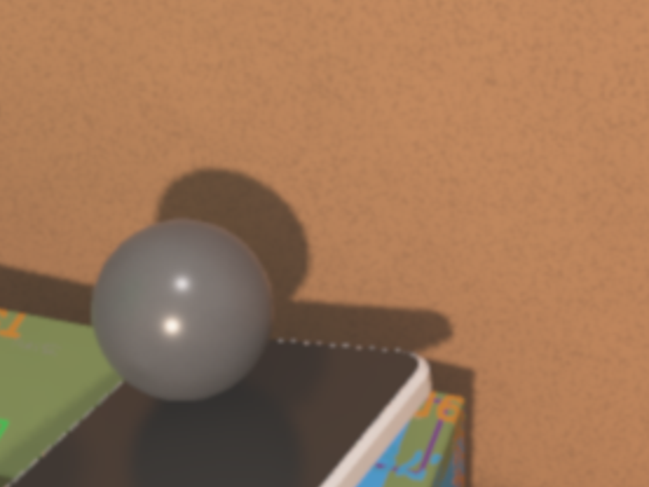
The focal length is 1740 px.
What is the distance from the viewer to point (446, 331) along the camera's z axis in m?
0.454

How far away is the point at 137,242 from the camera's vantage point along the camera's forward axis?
40.2 centimetres

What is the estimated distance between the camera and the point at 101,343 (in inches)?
15.88

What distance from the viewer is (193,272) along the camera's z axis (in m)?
0.393

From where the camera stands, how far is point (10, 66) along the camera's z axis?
0.459 meters

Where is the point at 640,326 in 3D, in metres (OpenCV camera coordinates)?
(0.078, 0.020, 0.426)

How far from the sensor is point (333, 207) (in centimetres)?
44.3

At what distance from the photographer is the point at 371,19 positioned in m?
0.402

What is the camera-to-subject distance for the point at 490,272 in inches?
17.12

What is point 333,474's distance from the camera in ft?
1.231
